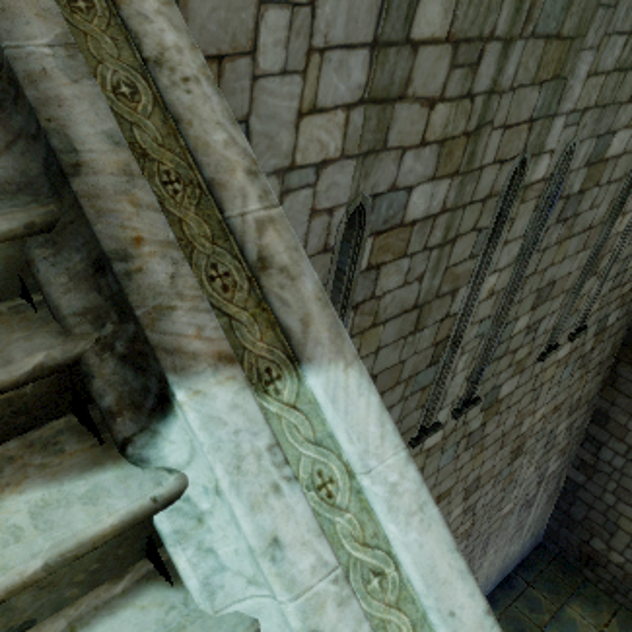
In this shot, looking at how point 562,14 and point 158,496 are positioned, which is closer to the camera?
point 158,496

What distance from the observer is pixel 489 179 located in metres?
5.69

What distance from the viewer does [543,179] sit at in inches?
257

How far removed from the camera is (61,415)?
5.03 ft

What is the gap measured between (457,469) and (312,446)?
8307 millimetres

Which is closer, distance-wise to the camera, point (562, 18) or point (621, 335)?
point (562, 18)

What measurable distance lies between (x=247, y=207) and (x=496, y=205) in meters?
4.77

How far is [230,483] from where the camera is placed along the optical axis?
137 centimetres

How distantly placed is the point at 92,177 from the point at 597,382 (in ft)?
43.4

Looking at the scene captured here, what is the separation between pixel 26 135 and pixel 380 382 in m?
4.99

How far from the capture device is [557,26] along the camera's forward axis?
17.1 feet

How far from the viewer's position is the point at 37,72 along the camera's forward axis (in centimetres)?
150

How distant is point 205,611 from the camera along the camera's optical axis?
1406mm

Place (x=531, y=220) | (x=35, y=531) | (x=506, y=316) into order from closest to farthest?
(x=35, y=531) < (x=531, y=220) < (x=506, y=316)

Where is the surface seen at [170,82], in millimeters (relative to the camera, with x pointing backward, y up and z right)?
(-1717, 620, -398)

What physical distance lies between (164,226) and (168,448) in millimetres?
541

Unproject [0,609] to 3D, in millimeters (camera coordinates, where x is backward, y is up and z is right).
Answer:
(-1203, -608, -651)

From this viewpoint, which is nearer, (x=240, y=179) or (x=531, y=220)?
(x=240, y=179)

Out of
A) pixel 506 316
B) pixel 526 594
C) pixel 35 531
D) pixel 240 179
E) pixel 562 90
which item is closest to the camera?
pixel 35 531

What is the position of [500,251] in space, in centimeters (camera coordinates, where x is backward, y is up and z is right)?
(-669, 63, 191)

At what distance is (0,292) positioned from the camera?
153 centimetres

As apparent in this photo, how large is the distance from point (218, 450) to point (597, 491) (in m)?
14.9

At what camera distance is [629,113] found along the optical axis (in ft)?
23.7
